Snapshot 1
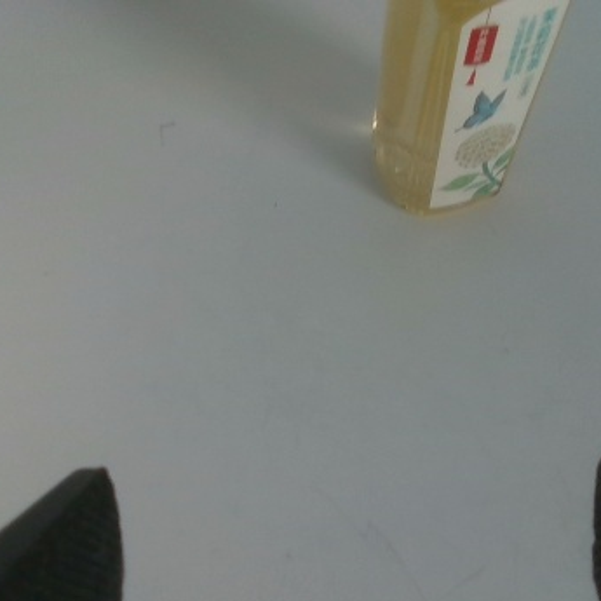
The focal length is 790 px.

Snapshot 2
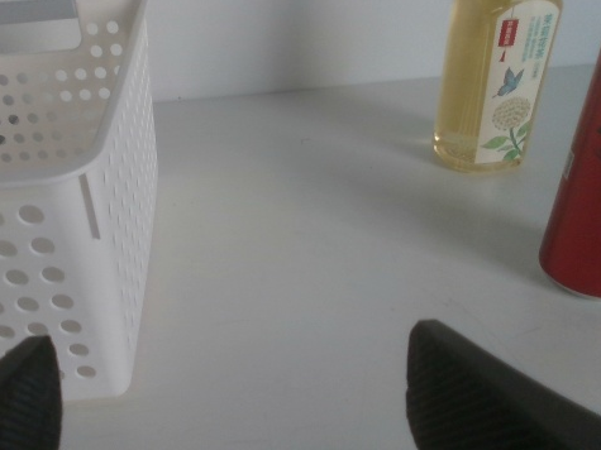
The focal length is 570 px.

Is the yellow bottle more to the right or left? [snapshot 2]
Right.
